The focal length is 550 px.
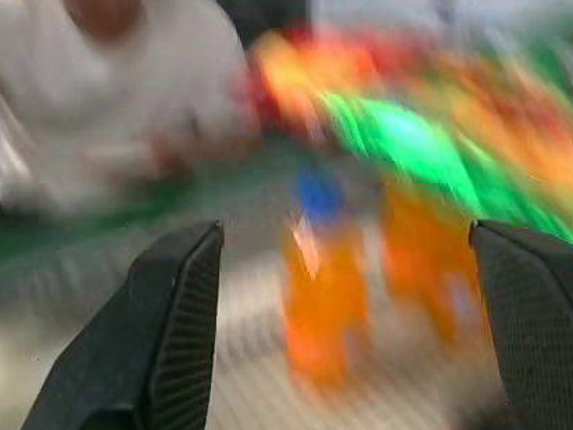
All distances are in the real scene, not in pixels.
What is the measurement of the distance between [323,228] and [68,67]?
0.654m

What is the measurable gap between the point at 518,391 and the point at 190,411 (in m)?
0.049

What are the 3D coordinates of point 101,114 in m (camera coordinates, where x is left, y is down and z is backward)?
(0.293, -0.161, -0.876)

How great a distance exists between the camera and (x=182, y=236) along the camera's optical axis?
9.0 cm

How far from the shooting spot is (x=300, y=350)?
400 mm

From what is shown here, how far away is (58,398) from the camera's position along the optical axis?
62mm

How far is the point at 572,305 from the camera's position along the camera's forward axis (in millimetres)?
68

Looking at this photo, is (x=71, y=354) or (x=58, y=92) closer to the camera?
(x=71, y=354)

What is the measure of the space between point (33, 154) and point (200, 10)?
35.7 centimetres

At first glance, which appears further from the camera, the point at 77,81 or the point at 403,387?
the point at 77,81

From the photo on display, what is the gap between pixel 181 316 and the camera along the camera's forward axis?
7.2cm

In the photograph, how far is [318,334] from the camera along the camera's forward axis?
38.5cm

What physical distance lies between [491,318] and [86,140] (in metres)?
0.880

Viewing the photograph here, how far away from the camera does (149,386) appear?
0.202 ft

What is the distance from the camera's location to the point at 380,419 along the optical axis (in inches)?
14.97

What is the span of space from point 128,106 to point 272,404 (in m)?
0.624

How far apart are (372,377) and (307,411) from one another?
5.7 cm

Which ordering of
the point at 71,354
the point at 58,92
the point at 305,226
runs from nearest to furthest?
the point at 71,354 < the point at 305,226 < the point at 58,92

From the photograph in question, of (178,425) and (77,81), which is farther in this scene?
(77,81)

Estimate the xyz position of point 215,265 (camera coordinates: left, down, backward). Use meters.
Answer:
(0.012, 0.008, -0.093)

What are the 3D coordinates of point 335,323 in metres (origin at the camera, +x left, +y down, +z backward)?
(-0.034, 0.075, -0.378)

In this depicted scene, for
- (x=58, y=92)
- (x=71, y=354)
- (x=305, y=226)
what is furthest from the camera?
(x=58, y=92)

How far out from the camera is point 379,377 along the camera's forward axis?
41.2 centimetres
